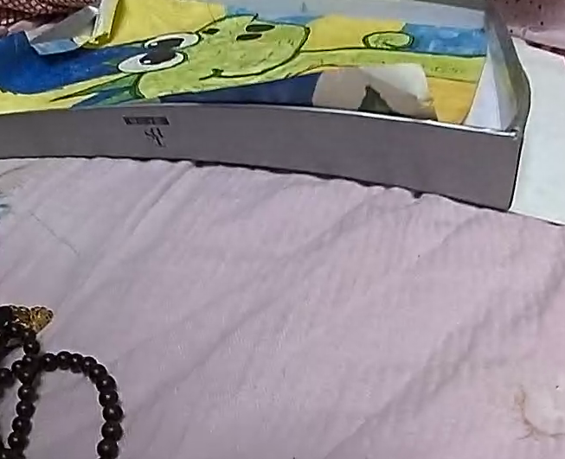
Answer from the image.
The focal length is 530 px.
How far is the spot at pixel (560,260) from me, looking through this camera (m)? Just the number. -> 0.18
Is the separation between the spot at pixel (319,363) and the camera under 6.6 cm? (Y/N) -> N
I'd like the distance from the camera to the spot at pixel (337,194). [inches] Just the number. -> 9
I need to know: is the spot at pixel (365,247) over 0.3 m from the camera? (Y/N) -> N
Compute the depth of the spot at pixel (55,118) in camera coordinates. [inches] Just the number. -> 10
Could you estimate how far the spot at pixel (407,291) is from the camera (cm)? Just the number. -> 17
